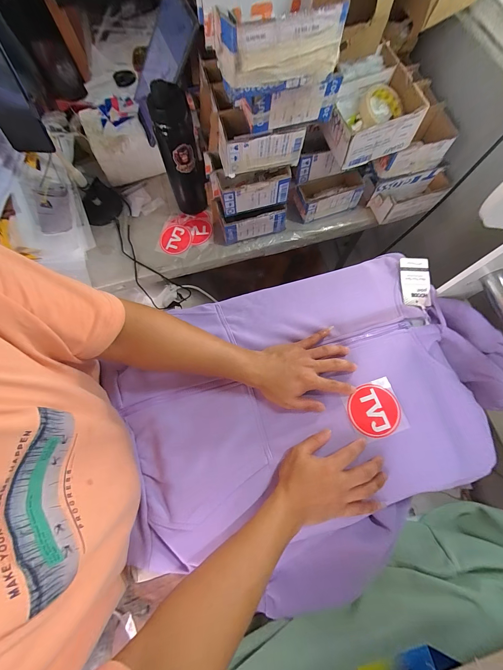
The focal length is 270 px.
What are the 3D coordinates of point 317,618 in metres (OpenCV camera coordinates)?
(0.100, 0.431, 0.406)

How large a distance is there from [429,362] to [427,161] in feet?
1.645

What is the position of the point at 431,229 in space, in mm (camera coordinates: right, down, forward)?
(476, -278, 704)

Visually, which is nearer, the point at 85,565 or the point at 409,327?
the point at 85,565

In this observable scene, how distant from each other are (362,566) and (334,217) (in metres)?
0.757

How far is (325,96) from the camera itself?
1.495 ft

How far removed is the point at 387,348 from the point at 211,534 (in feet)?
1.383

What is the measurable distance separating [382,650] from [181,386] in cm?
47.1

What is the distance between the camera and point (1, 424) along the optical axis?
0.189 m

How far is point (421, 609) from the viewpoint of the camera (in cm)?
39.1

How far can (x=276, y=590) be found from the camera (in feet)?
1.428

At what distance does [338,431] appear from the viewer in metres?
0.447

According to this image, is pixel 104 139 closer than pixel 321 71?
No

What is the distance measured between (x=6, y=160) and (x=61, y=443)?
25.65 inches

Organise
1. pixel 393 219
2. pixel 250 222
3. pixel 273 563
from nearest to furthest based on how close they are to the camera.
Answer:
pixel 273 563, pixel 250 222, pixel 393 219

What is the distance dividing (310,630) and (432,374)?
440 millimetres

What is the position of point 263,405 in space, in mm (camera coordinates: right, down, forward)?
(20, 121, 455)

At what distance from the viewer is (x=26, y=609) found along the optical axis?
169 millimetres

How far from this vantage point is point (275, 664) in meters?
0.373

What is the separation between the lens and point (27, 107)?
0.442m

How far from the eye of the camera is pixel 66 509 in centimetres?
23.9

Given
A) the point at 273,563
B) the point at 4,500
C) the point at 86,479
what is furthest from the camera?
the point at 273,563

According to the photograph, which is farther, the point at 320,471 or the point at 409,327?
the point at 409,327
